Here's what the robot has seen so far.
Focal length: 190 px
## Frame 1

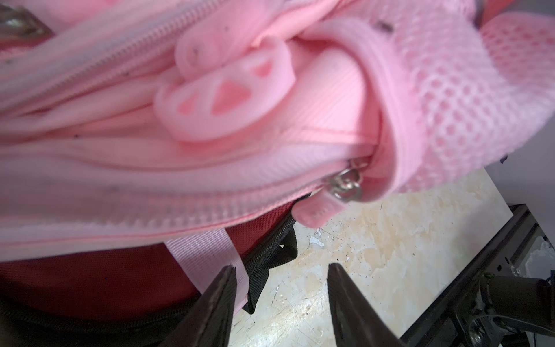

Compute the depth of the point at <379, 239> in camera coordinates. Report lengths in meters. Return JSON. {"answer_m": 0.277}
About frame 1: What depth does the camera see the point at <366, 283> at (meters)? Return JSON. {"answer_m": 0.245}
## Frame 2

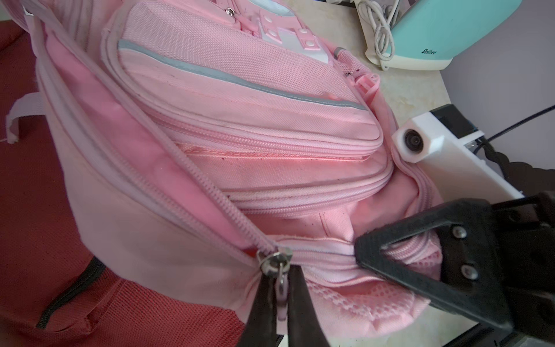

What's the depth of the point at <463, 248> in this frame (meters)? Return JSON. {"answer_m": 0.123}
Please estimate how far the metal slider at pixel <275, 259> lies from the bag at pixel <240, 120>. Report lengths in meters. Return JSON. {"answer_m": 0.079}
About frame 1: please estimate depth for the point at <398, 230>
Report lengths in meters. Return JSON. {"answer_m": 0.297}
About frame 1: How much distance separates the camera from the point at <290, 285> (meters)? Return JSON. {"answer_m": 0.210}
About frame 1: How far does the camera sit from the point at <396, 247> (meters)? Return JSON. {"answer_m": 0.285}
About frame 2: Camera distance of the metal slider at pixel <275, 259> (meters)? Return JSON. {"answer_m": 0.081}
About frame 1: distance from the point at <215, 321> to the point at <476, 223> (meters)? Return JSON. {"answer_m": 0.515}
